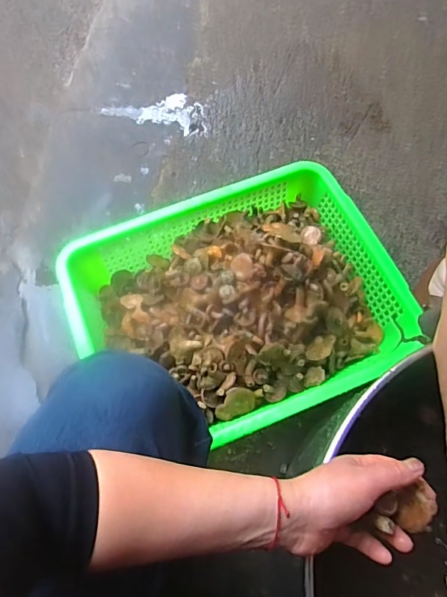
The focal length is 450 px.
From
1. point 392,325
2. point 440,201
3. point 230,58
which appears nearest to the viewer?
point 392,325

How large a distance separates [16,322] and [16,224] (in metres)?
0.25

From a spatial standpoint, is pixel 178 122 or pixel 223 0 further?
pixel 223 0

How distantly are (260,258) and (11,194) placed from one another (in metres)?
0.63

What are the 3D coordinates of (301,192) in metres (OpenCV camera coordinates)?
(0.145, -0.197, 0.831)

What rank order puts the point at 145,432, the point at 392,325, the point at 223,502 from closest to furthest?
the point at 223,502, the point at 145,432, the point at 392,325

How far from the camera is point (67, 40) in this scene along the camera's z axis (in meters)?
1.19

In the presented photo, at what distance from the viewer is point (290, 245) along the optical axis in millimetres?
706

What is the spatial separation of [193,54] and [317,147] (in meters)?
0.41

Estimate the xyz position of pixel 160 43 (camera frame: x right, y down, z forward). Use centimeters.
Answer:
(-16.0, -64.8, 113.4)

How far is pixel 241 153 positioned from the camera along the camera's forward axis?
987 millimetres

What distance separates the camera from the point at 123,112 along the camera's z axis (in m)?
1.02

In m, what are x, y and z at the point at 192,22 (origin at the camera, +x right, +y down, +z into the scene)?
(-0.080, -0.714, 1.156)

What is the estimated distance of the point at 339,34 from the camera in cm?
114.9

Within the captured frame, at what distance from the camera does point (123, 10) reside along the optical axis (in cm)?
119.0

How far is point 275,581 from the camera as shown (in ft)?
2.17

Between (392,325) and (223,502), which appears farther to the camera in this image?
(392,325)

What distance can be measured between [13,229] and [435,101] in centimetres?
101.5

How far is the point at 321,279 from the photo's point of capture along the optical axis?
28.49 inches

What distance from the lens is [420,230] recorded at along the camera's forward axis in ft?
2.99

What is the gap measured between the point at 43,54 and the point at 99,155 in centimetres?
40.5

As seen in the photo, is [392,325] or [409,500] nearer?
[409,500]

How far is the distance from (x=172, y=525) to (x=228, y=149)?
829 millimetres
